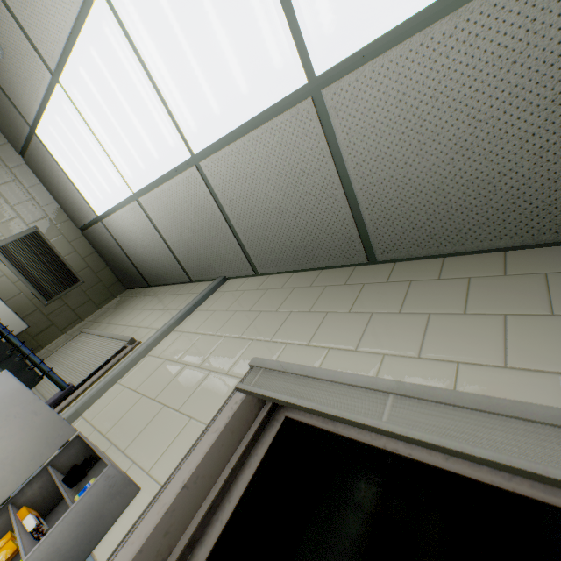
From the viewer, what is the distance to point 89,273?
3.85 m

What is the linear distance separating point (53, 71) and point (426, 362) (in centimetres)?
320

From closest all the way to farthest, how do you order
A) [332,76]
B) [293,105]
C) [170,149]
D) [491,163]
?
[491,163] < [332,76] < [293,105] < [170,149]

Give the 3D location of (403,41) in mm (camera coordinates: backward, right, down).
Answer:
(-1072, 471, -913)

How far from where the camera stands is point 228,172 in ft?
6.14

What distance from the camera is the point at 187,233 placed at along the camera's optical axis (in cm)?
253

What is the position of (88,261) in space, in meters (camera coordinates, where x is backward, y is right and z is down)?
(-3.85, -2.64, -0.26)

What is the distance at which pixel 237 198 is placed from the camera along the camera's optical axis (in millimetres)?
1970

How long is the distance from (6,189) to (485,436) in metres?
4.74

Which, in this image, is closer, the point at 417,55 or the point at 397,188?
the point at 417,55

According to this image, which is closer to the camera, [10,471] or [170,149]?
[10,471]

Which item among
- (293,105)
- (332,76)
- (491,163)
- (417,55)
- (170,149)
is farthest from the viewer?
(170,149)

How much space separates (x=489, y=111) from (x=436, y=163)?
24 centimetres

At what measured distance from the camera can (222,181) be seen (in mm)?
1945

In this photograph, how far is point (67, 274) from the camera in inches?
144

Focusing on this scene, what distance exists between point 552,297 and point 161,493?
153 cm

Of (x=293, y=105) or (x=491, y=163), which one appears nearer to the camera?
(x=491, y=163)

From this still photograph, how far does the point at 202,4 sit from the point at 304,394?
1.83 meters

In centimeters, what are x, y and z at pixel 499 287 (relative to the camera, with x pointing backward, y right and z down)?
(-114, 89, 3)

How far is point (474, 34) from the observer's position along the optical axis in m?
0.96

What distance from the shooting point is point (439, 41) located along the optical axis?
1014mm

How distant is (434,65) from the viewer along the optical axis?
106 centimetres

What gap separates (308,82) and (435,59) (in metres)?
0.54
